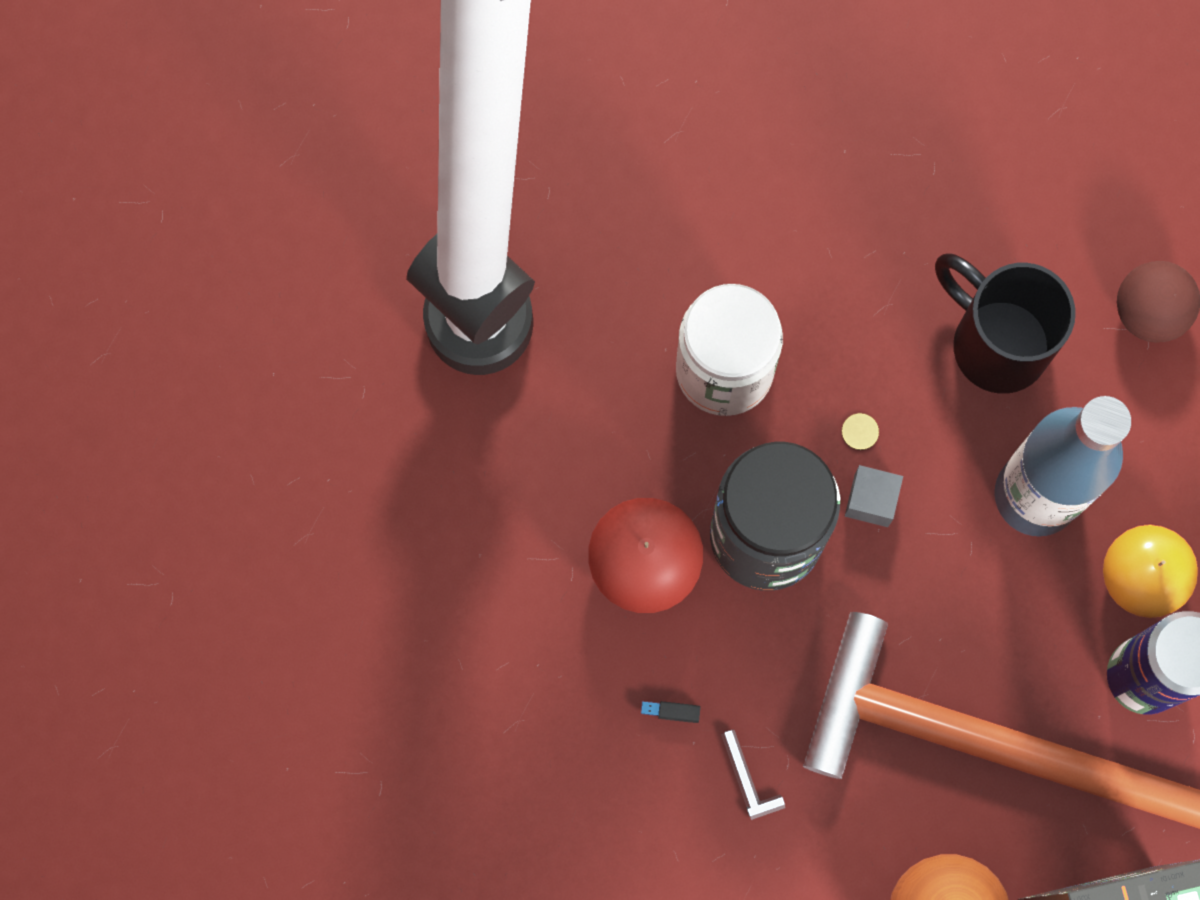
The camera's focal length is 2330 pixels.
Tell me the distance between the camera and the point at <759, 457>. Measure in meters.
Approx. 1.48 m
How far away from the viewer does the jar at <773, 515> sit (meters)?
Approx. 1.48 m
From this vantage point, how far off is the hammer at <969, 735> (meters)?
Approx. 1.56 m
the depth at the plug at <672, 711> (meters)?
Approx. 1.58 m
